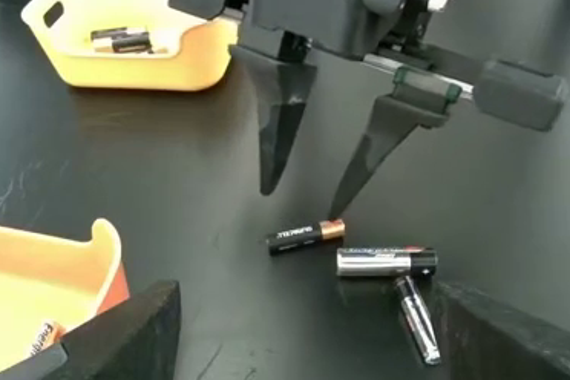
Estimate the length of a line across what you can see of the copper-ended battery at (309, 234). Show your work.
Physical size ≈ 4.4 cm
Edge pixels: (269, 245), (345, 226)
Size in pixels = √((345 - 269)² + (245 - 226)²) = 78 px
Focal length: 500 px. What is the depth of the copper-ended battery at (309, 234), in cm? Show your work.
Depth = focal length × physical size / size in pixels = 500 × 4.4 / 78 = 28.2 cm
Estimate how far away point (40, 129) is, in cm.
38.4
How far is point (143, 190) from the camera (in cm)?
32.7
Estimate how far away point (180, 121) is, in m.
0.378
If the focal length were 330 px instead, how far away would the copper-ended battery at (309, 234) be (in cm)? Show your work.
Depth = focal length × physical size / size in pixels = 330 × 4.4 / 78 = 18.6 cm
